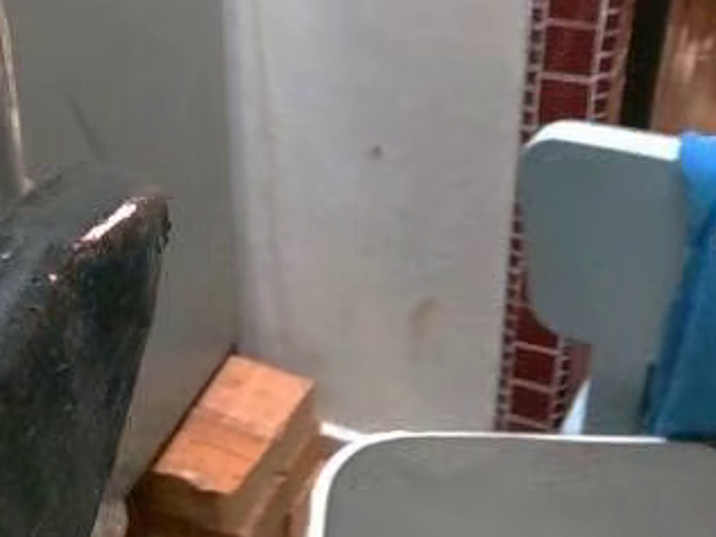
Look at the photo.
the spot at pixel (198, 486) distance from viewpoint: 97.3 centimetres
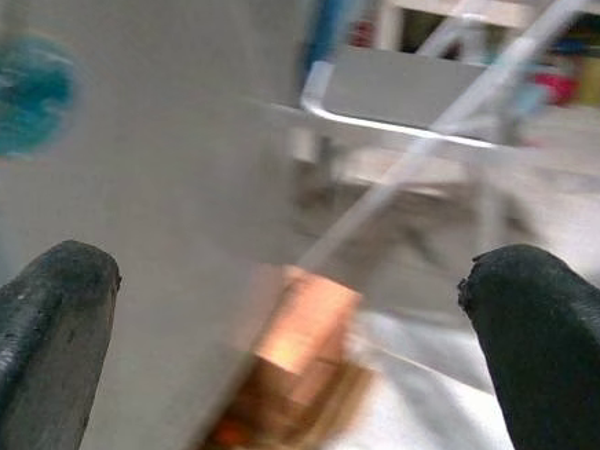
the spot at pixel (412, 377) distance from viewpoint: 106.2 centimetres
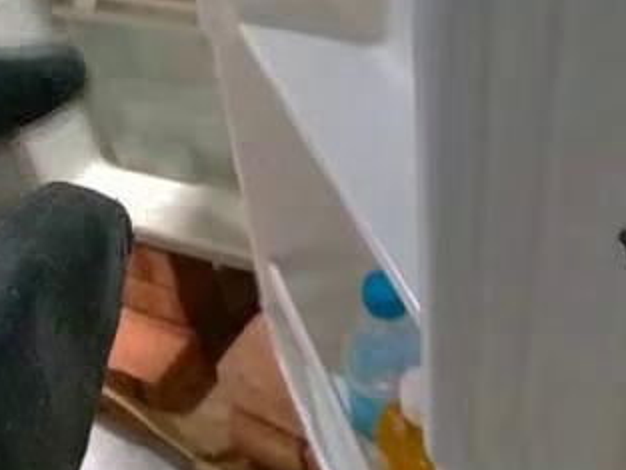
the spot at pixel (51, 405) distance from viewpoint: 7.8 centimetres
